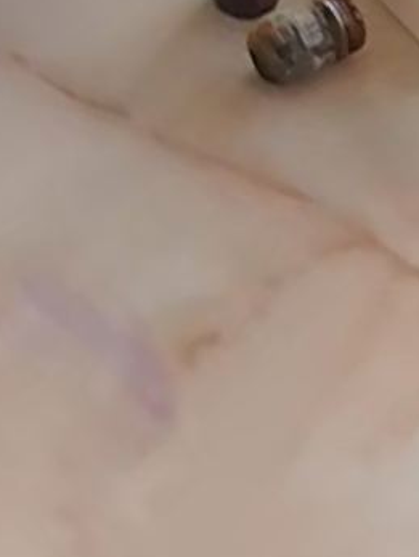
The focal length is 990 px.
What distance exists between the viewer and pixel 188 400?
0.753 metres

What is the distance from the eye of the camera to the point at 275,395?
0.748 m

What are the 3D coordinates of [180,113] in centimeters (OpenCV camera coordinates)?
(-2.6, -15.2, 90.2)

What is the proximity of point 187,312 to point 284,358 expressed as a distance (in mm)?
87

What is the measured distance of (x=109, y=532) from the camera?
2.334ft

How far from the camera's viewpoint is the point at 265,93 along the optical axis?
2.996ft

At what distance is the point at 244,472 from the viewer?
71.9 cm

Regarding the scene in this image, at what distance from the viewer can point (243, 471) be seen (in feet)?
2.362

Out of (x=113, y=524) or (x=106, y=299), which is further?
(x=106, y=299)

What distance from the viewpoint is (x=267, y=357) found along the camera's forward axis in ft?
2.520

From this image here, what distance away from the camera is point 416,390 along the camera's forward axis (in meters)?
0.747

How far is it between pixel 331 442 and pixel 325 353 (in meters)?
0.071

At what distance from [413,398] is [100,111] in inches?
15.02

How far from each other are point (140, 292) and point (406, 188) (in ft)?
0.809

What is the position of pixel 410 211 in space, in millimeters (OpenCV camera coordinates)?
(171, -57, 832)

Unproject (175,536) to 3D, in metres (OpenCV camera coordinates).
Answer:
(-0.022, 0.177, 0.702)

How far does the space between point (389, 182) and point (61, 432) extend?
344mm

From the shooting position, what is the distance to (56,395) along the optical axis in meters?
0.757

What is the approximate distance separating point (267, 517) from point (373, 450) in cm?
9.0
